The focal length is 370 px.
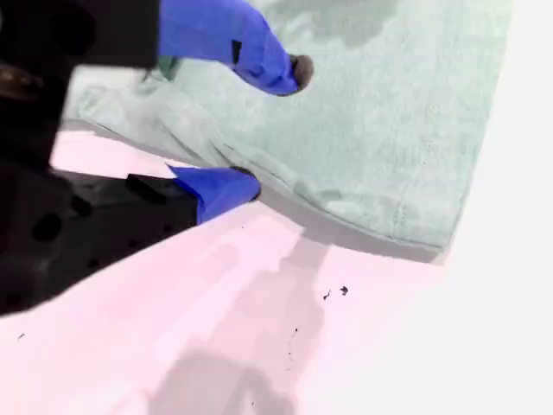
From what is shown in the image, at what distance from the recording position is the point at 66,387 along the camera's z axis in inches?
6.90

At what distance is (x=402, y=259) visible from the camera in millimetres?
134

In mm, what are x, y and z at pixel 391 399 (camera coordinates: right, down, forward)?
(30, 68, 117)

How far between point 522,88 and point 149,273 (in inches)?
7.28

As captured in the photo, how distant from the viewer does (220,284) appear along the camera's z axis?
0.538ft

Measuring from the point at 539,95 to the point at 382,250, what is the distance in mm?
85

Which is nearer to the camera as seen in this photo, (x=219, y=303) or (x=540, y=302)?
(x=540, y=302)

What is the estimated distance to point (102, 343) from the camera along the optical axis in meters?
0.178

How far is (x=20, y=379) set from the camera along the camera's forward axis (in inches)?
7.49

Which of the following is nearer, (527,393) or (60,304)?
(527,393)

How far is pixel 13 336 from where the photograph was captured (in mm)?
207

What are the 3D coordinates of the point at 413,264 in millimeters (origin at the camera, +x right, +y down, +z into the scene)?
(42, 25, 132)

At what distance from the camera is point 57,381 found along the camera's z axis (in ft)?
0.589

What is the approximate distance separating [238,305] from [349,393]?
0.057 m

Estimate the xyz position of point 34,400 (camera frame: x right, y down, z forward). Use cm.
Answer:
(-12.3, 10.4, 18.0)

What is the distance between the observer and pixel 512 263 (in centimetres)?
12.1

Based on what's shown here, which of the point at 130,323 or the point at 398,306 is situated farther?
the point at 130,323

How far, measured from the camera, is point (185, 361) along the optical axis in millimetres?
154

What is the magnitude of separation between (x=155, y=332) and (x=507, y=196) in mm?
155

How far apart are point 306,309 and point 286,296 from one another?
0.011 metres

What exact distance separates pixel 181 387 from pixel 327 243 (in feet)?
0.279
